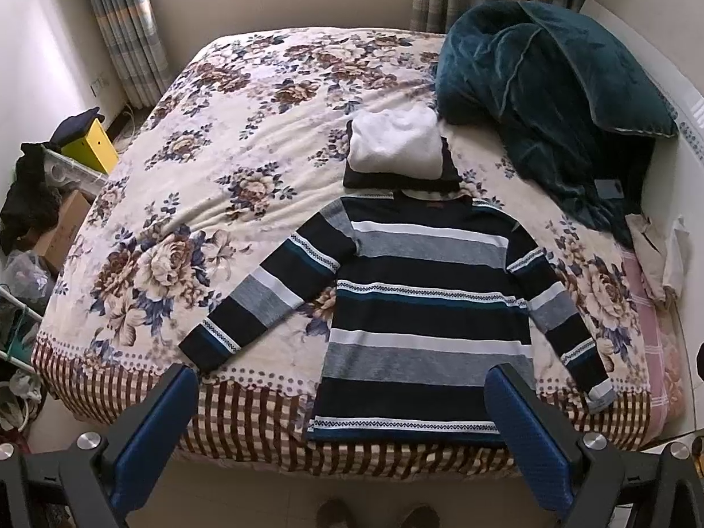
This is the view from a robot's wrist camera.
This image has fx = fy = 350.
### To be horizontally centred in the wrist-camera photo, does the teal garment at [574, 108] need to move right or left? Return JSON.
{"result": "left"}

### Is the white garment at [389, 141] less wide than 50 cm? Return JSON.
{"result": true}

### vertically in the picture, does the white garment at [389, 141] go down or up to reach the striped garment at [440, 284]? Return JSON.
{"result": "down"}

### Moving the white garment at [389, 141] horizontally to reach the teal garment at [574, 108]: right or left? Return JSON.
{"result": "right"}

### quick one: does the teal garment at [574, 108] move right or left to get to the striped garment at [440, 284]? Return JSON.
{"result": "left"}

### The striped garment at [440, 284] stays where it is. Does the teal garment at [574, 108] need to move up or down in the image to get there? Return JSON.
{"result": "down"}

